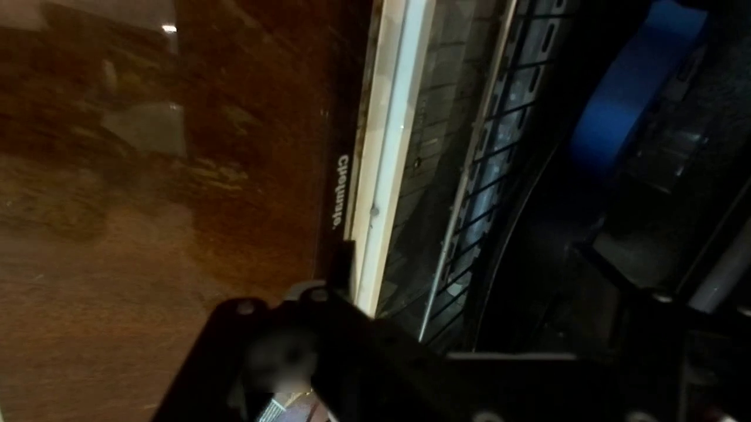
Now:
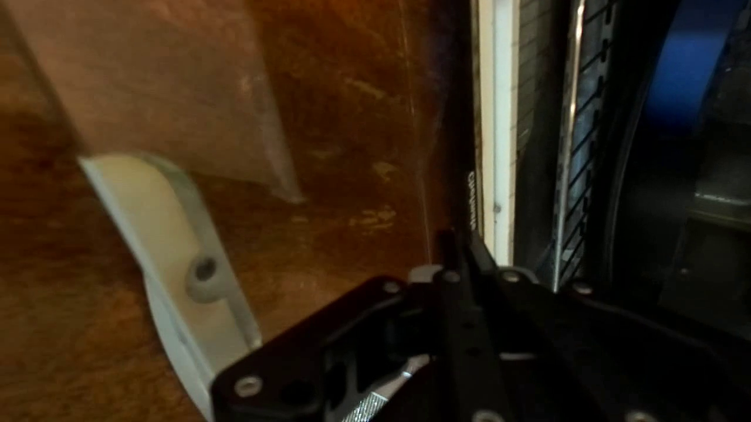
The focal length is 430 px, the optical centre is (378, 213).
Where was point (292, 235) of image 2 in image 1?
[69, 149]
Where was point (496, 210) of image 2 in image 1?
[373, 212]
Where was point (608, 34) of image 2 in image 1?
[541, 66]
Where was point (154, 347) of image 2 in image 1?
out of view
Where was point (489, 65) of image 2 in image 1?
[394, 40]
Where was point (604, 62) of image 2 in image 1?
[531, 94]
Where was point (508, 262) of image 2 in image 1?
[376, 275]
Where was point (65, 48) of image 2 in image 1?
out of view
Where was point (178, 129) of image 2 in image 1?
out of view
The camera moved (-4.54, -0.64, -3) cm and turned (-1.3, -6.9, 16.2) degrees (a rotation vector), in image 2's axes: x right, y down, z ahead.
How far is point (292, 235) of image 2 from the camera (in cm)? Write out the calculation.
In image 1: (69, 149)
Lens distortion: small
Corrected for the turn = (69, 149) rotated by (1.3, 6.9, -16.2) degrees = (134, 220)
Parallax in x = 134 − 292 = -158 px
Pixels from centre = 134 − 378 = -244 px
Depth = (focal length × move right − pixels from centre × move ahead) ÷ parallax = (430 × (-4.54) − (-244) × (-3)) ÷ (-158) = (-1952.2 − 732) ÷ (-158) = -2684.2 ÷ (-158) = 17.0 cm
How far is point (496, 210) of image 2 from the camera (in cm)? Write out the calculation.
In image 1: (373, 212)
Lens distortion: small
Corrected for the turn = (373, 212) rotated by (1.3, 6.9, -16.2) degrees = (423, 196)
Parallax in x = 423 − 496 = -73 px
Pixels from centre = 423 − 378 = 45 px
Depth = (focal length × move right − pixels from centre × move ahead) ÷ parallax = (430 × (-4.54) − 45 × (-3)) ÷ (-73) = (-1952.2 − (-135)) ÷ (-73) = -1817.2 ÷ (-73) = 24.9 cm
